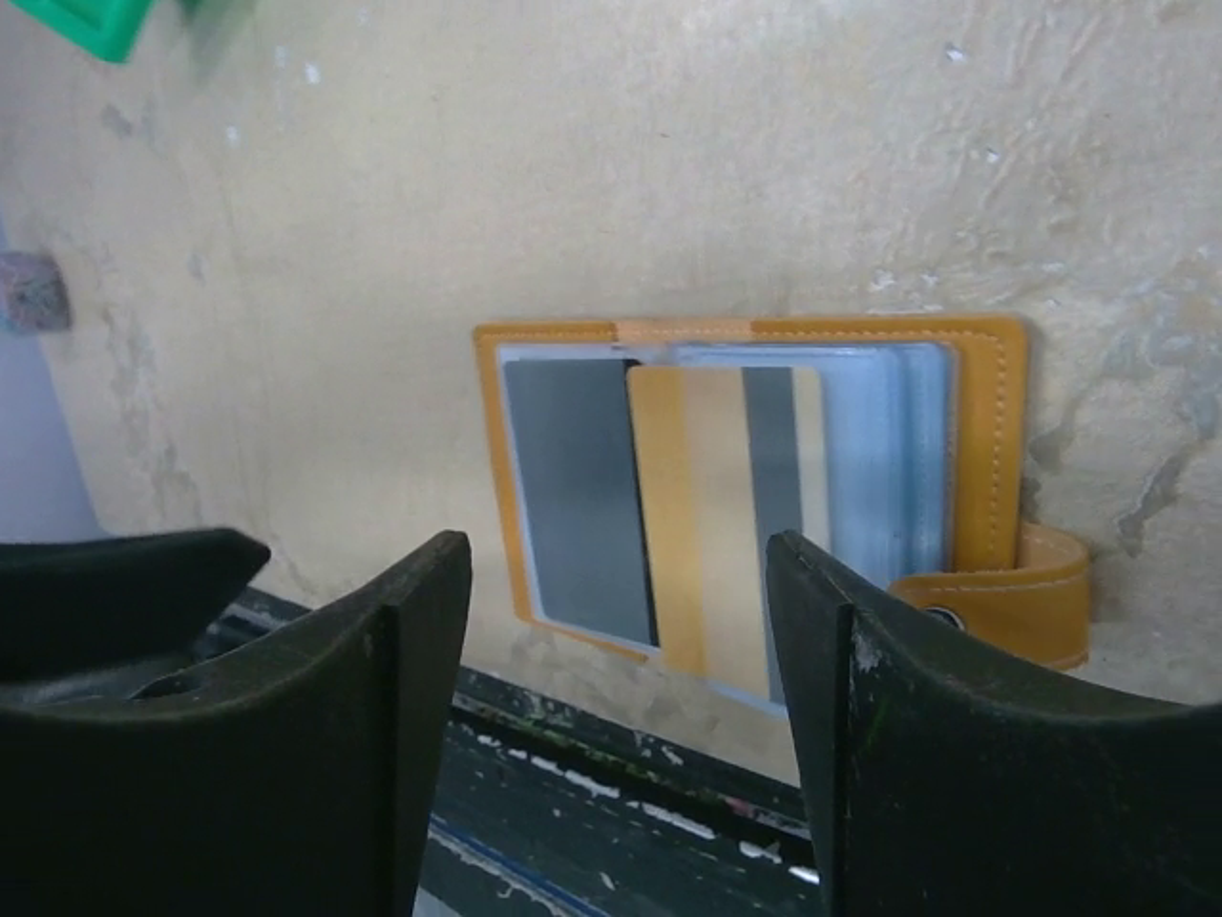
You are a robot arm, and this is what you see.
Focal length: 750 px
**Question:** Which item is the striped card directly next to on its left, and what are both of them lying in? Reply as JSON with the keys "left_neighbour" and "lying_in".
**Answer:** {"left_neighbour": "plain dark grey card", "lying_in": "open card holder"}

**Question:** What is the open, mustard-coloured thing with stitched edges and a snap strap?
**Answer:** A card holder

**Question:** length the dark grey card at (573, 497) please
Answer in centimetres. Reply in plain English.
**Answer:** About 9 centimetres, I think.

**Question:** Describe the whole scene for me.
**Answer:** An open card holder with clear plastic sleeves and cards lies on a worn, cream-coloured surface with scuffs and peeling patches. Dark gripper fingers reach in from the bottom of the view. Part of a bright green object shows at the top left, and there is a dark, chipped edge along the bottom.

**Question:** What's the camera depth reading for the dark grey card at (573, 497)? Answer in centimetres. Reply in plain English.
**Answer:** Approximately 22 centimetres.

